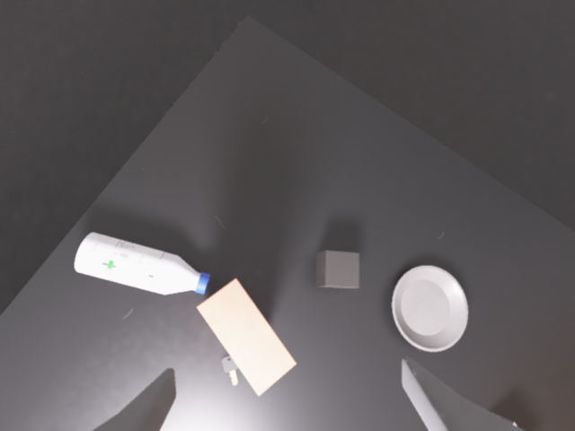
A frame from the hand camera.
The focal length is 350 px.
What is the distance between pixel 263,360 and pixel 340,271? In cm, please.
Roughly 23.7 centimeters.

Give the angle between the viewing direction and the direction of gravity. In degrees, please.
Roughly 17 deg.

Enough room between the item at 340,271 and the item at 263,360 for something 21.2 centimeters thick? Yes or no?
No.

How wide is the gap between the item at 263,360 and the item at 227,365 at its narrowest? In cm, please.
Roughly 1.0 centimeters.

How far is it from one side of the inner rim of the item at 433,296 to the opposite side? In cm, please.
Roughly 13.4 centimeters.

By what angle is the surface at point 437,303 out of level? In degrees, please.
Roughly 0 deg.

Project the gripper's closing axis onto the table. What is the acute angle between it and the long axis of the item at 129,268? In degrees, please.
Roughly 17 deg.

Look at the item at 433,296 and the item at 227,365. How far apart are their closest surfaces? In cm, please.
Roughly 26.4 centimeters.

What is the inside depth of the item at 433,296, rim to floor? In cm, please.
Roughly 1.5 centimeters.

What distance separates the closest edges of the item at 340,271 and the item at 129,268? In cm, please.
Roughly 17.4 centimeters.

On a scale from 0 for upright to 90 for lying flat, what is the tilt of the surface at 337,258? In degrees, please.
Roughly 90 deg.

